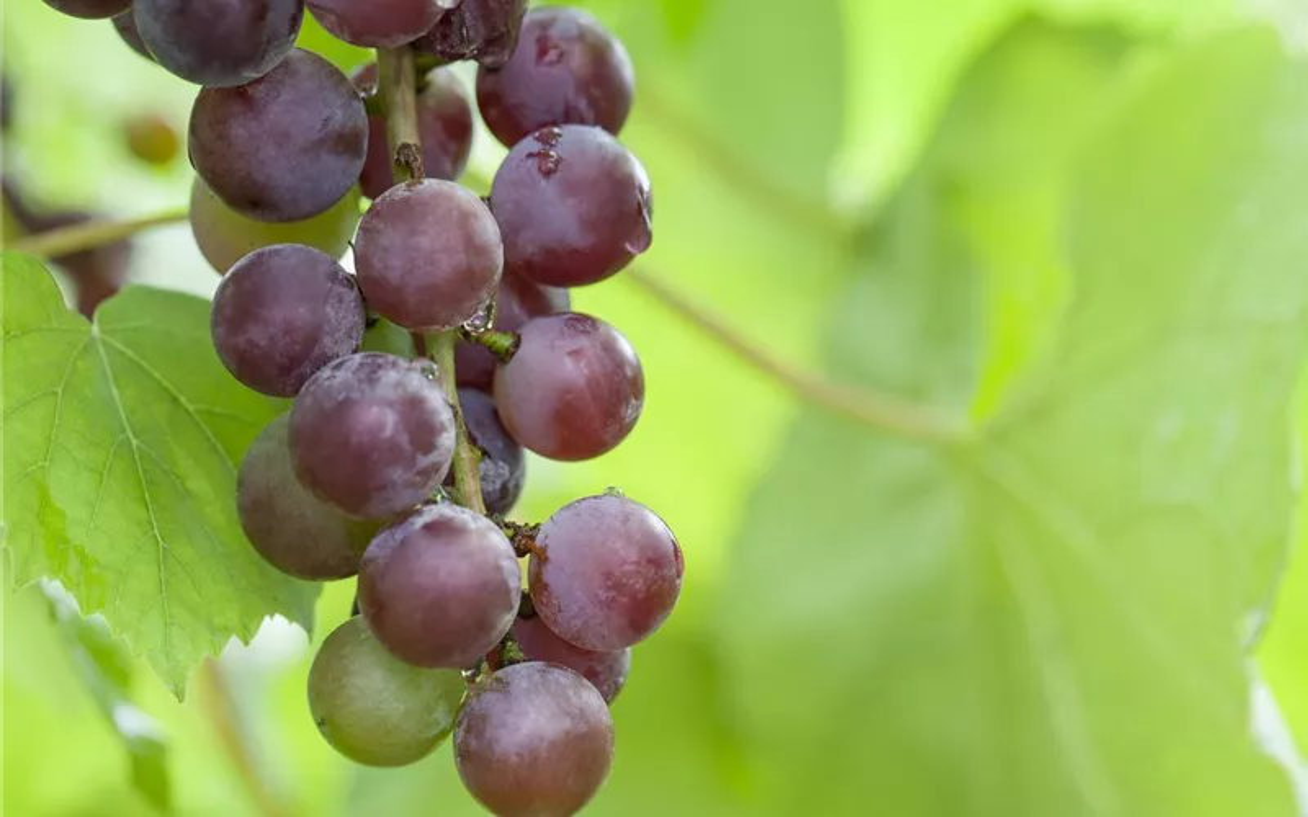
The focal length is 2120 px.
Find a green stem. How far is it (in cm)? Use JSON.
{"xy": [407, 170], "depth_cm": 21.6}
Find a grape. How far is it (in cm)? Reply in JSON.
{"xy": [282, 139], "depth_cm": 21.5}
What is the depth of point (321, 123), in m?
0.217
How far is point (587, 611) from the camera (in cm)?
20.6
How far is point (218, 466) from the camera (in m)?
0.243
